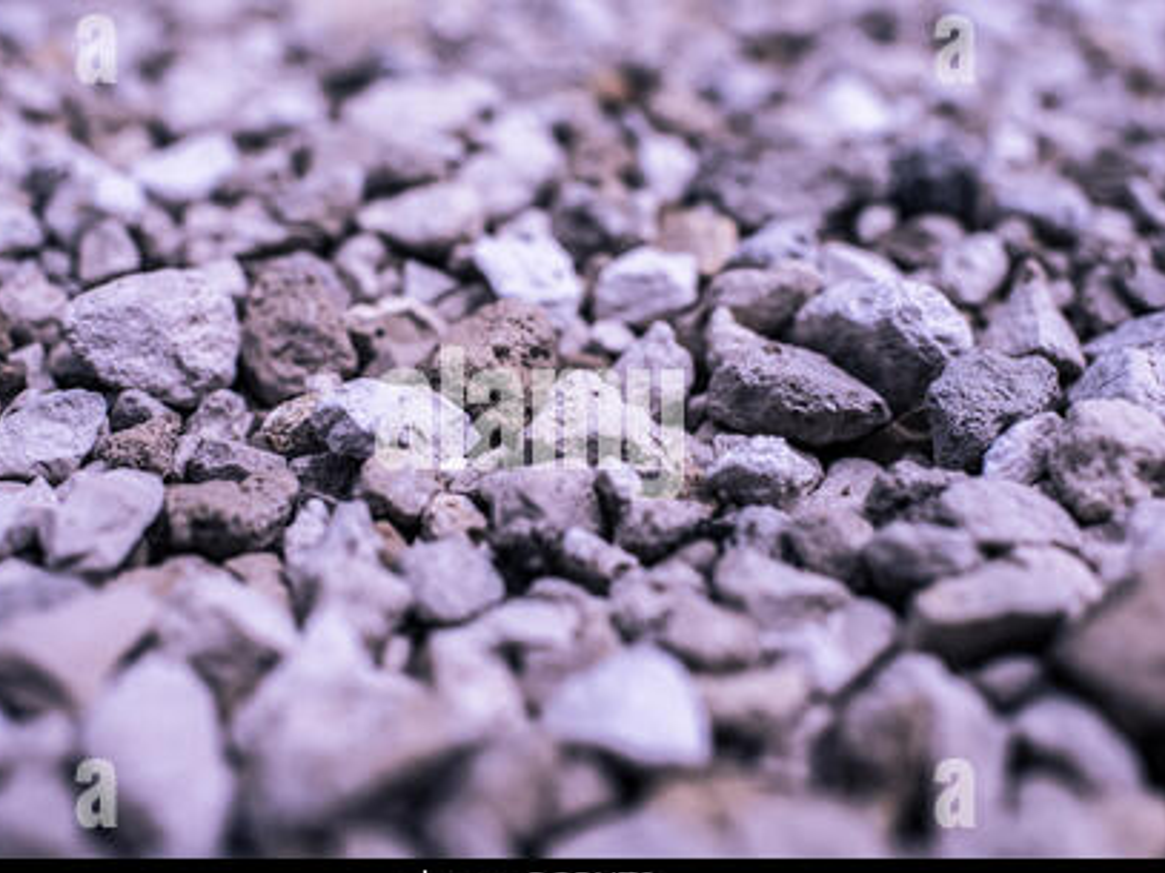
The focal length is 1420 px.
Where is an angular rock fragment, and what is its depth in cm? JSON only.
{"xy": [324, 751], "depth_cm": 14.2}
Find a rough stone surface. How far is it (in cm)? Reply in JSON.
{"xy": [158, 336], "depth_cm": 19.9}
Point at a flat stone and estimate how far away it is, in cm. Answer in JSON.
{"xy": [61, 648], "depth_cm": 14.8}
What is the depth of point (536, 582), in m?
0.17
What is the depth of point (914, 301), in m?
0.20
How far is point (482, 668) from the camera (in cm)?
15.5
